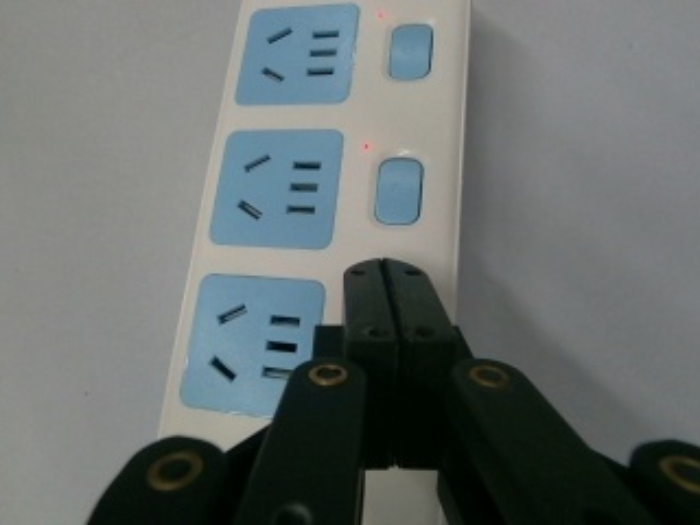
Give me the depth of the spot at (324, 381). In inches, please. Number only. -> 2.7
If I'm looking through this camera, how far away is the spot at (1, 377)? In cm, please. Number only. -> 16.2
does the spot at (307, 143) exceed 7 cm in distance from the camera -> yep
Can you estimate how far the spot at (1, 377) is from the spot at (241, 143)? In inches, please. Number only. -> 4.8
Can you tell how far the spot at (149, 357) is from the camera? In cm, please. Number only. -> 15.4
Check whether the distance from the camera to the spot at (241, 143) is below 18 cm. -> yep
